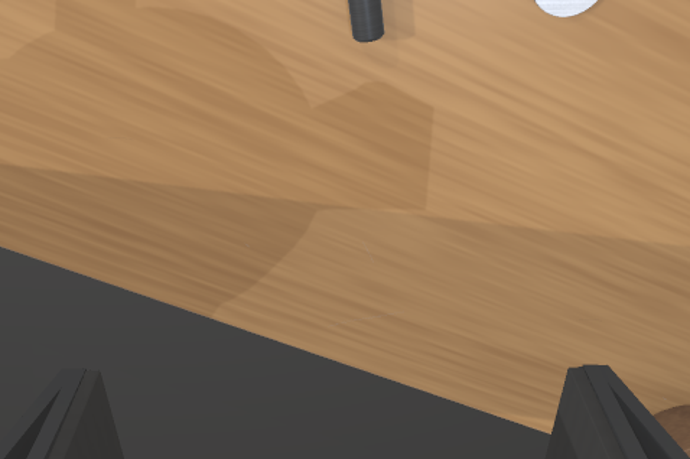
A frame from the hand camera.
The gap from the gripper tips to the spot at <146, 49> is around 16.2 centimeters.
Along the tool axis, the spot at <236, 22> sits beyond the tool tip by 15.0 centimeters.
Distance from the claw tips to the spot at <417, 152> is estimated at 15.4 centimeters.
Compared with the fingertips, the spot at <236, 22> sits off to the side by 2.9 centimeters left.
